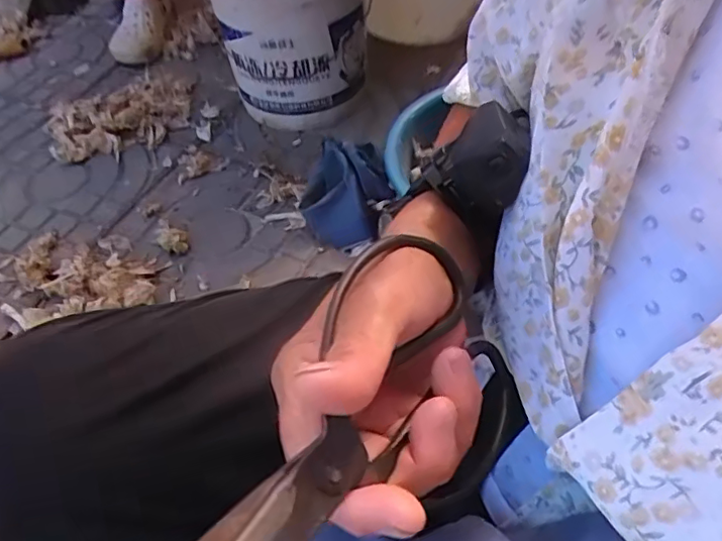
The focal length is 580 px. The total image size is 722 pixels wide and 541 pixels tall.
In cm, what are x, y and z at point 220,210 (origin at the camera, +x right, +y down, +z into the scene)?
(-20.5, -8.8, 84.6)

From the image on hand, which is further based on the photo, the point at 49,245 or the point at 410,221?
the point at 49,245

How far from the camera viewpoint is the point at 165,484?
0.831 ft

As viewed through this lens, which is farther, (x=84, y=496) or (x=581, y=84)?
(x=84, y=496)

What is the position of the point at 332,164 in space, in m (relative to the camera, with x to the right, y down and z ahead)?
(-0.038, -0.144, 0.780)

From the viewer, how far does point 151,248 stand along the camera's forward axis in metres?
0.797

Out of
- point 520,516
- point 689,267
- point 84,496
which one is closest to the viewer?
point 689,267

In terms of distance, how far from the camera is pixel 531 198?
0.248m

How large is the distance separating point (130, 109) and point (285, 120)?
241 millimetres

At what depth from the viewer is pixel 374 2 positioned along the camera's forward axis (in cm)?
86.5

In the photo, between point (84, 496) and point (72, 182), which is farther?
point (72, 182)

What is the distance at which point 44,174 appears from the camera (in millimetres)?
863

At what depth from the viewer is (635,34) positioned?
0.655 ft

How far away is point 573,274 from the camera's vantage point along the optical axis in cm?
21.0

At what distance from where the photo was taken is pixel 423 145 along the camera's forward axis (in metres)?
0.765

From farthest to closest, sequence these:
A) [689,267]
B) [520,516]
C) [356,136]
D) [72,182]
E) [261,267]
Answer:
[356,136] > [72,182] > [261,267] > [520,516] > [689,267]

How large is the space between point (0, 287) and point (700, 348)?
825 millimetres

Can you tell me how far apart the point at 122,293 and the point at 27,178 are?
0.937 ft

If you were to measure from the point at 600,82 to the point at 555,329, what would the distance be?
0.094 metres

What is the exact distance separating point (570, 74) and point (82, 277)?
26.15 inches

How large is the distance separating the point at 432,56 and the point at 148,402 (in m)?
0.963

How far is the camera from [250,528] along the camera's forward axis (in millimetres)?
156

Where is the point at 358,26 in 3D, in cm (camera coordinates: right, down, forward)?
(-0.3, -36.6, 86.4)
